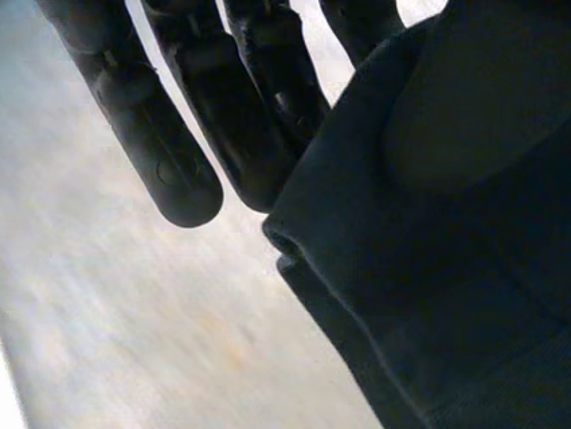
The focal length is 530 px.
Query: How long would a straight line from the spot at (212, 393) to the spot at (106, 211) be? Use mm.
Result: 361
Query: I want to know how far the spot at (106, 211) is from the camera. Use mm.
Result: 861
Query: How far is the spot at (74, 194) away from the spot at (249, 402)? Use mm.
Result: 482
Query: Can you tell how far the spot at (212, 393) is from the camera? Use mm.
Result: 654
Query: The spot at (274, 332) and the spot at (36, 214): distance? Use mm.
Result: 488
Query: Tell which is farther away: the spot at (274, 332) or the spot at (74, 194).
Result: spot at (74, 194)
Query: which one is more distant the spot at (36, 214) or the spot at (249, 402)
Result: spot at (36, 214)
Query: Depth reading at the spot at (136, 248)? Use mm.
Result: 807
